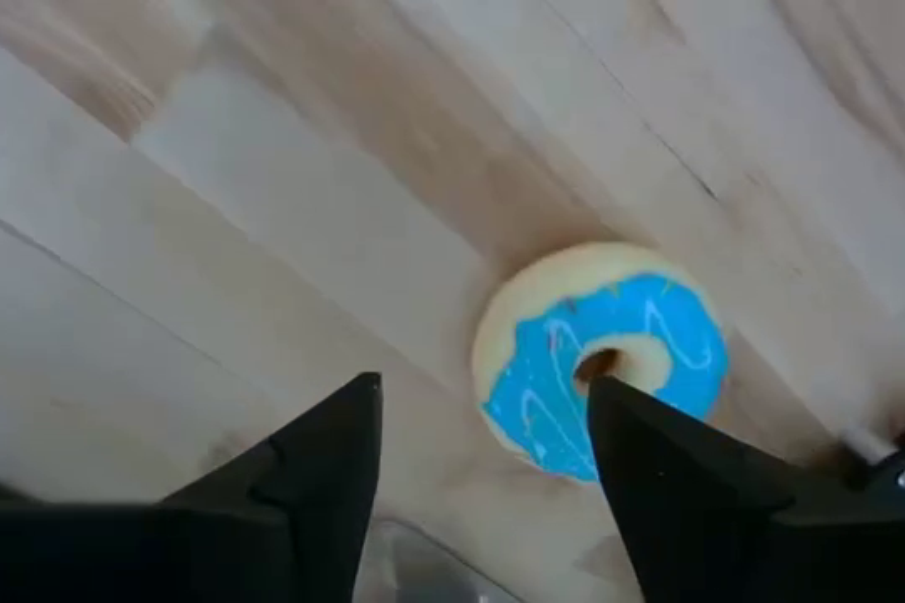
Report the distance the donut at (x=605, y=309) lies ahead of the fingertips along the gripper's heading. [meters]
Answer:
Estimated 0.056 meters.
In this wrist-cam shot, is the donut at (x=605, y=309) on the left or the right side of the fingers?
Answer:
That's right.
